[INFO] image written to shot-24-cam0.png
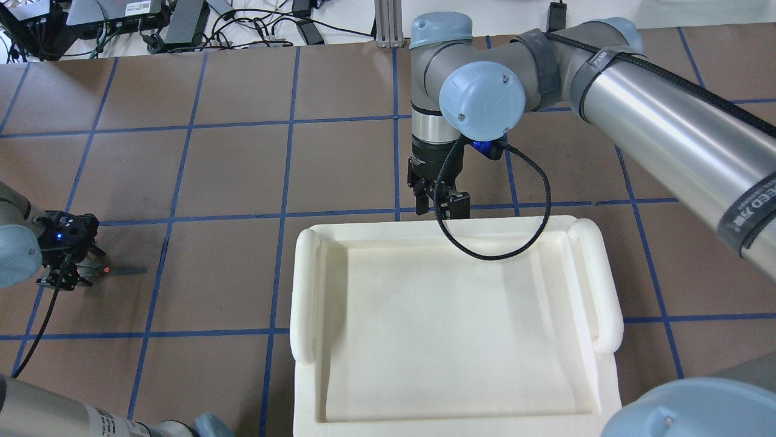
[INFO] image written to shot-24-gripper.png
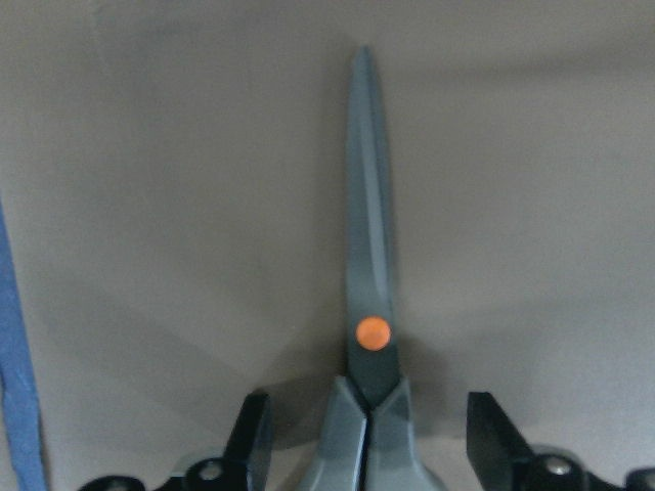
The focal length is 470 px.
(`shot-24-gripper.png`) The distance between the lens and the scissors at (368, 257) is 14 centimetres.
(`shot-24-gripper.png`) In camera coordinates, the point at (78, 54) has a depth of 13 centimetres.
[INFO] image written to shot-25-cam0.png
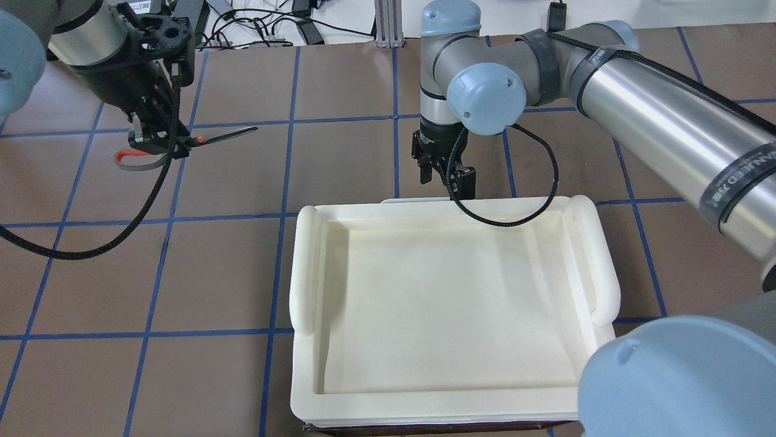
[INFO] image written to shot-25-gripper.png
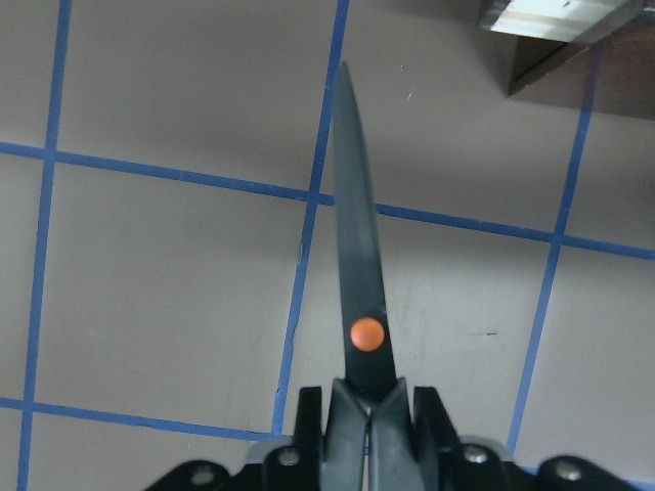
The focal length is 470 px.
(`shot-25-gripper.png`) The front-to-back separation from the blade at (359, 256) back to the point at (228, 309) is 30 centimetres.
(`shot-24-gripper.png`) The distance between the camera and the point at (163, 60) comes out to 13 centimetres.
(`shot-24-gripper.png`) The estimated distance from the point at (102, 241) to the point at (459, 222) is 11 centimetres.
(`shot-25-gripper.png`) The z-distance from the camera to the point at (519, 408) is 48 centimetres.
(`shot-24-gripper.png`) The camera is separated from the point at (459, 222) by 14 centimetres.
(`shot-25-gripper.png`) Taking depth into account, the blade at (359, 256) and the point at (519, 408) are 41 centimetres apart.
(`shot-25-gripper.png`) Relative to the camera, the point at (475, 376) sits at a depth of 47 centimetres.
